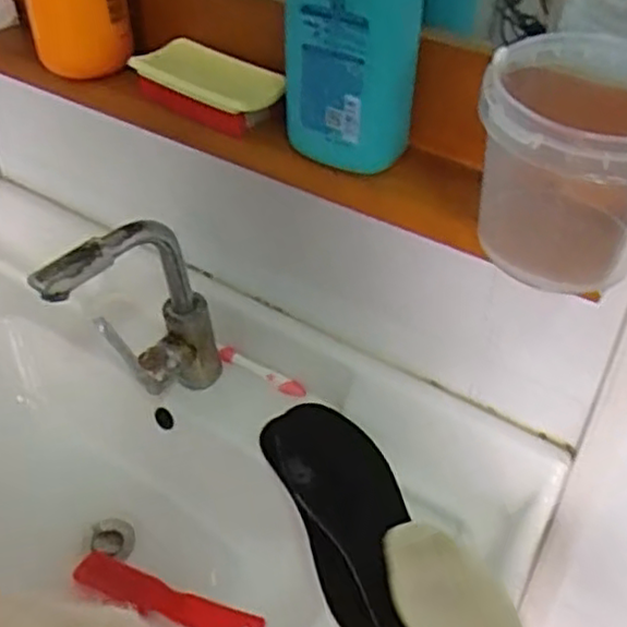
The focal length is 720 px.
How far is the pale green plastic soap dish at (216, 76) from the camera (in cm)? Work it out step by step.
Endpoints: (132, 56), (269, 108)
True size ~ 12.5 cm
Size in pixels = sqrt((269 - 132)**2 + (108 - 56)**2) = 147 px
Depth = focal length * true size / size in pixels = 720 * 12.5 / 147 = 61.2 cm
